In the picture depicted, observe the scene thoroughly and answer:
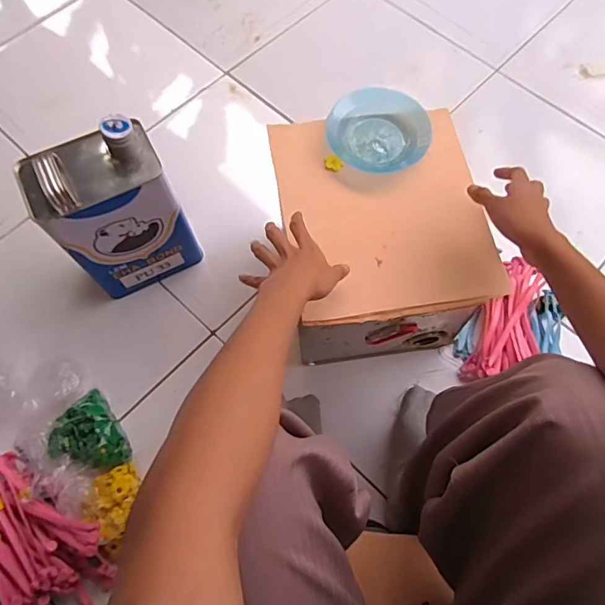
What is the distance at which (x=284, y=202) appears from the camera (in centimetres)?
58.5

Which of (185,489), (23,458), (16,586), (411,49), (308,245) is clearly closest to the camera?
(185,489)

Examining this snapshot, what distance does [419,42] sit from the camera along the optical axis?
98.0 cm

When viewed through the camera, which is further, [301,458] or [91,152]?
[91,152]

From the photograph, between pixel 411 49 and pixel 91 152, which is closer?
pixel 91 152

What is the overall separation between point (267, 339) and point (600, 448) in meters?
0.232

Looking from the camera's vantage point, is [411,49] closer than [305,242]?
No

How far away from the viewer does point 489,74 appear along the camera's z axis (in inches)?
38.03

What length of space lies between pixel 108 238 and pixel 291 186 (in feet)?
0.866

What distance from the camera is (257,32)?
1010 mm

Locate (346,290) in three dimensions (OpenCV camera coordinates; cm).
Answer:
(5.0, -1.3, 53.3)

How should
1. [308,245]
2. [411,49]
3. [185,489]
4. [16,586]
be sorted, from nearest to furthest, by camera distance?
[185,489]
[308,245]
[16,586]
[411,49]

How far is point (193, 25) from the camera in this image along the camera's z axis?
3.339 ft

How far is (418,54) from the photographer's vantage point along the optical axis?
0.989 metres

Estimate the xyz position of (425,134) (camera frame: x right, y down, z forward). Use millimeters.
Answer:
(154, -209, 589)

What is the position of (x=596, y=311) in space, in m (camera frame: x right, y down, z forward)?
(0.231, 0.007, 0.365)

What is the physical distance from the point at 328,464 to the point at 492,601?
0.606ft

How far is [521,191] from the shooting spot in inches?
18.58

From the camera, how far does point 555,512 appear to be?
1.077 feet

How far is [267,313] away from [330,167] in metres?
0.314

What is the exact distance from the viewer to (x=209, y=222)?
0.986 meters

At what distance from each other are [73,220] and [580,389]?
573 millimetres

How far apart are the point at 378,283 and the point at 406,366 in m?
0.258
